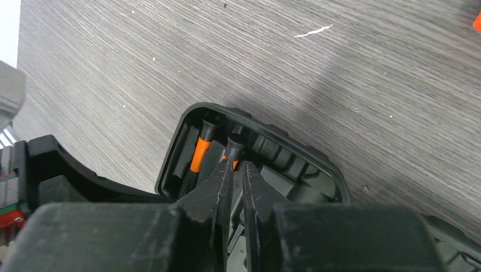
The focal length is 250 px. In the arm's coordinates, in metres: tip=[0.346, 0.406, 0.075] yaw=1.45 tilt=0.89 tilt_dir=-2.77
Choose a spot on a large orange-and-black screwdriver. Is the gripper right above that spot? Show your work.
Large orange-and-black screwdriver: pixel (209, 122)
Where the gripper would land: (267, 152)
Error right in the image ≈ -0.042 m
Error up in the image ≈ 0.022 m
Image right, in the arm's axes = (cos(yaw), sin(yaw)) = (cos(1.45), sin(1.45)) = (0.121, 0.993)
Image up, in the arm's axes = (-sin(yaw), cos(yaw)) = (-0.993, 0.121)
Move = error right × image right + error up × image up = -0.042 × (0.121, 0.993) + 0.022 × (-0.993, 0.121) = (-0.027, -0.039) m
Target = tip + move = (0.346, 0.406) + (-0.027, -0.039) = (0.319, 0.367) m
Length of the move = √((-0.027)² + (-0.039)²) = 0.047 m
Lined up (within 0.02 m)? 0.047 ≥ 0.02, so no
